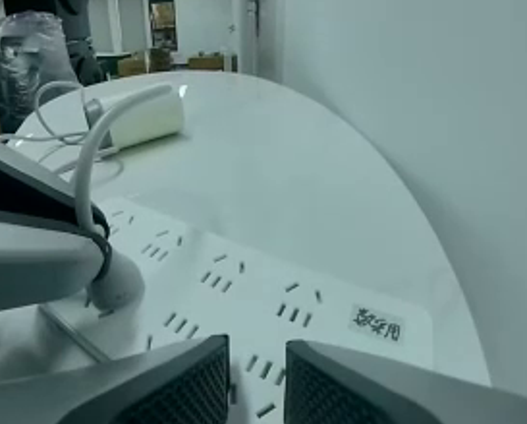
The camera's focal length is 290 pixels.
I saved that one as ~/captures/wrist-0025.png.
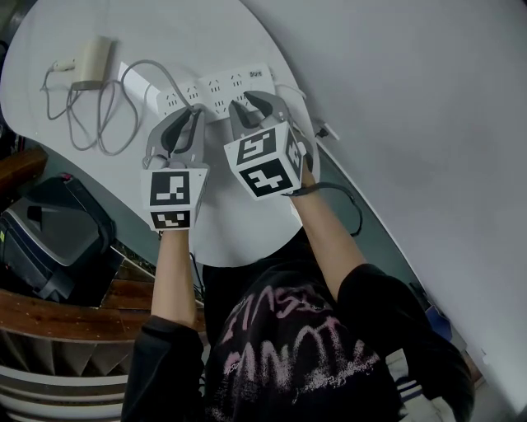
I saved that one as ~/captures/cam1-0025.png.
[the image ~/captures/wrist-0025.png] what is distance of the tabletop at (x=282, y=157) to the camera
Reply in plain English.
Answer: The depth is 13.0 inches.
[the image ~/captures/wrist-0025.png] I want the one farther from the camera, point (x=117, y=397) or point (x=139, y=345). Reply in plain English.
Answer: Looks like point (x=139, y=345).
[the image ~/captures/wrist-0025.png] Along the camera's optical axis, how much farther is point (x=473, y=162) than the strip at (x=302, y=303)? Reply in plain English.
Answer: It's 2.2 inches farther away.
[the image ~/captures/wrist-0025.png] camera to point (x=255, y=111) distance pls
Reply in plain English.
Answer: Roughly 18.4 inches from the viewpoint.
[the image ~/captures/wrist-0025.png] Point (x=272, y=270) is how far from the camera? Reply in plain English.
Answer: Looks like 6.2 inches.
